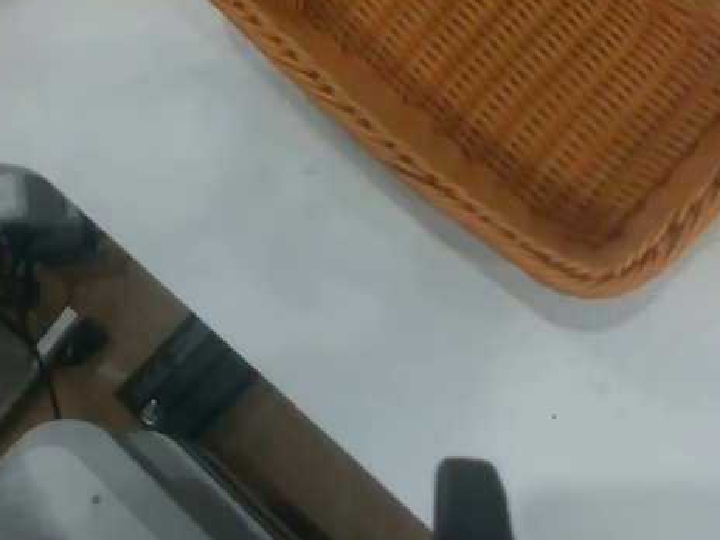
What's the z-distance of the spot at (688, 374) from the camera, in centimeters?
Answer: 47.6 cm.
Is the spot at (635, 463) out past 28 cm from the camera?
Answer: Yes.
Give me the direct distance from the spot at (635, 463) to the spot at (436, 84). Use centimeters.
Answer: 22.2 cm.
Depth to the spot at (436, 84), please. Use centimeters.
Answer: 51.6 cm.
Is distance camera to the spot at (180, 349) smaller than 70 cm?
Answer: No.
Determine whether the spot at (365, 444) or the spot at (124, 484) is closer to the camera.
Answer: The spot at (365, 444).
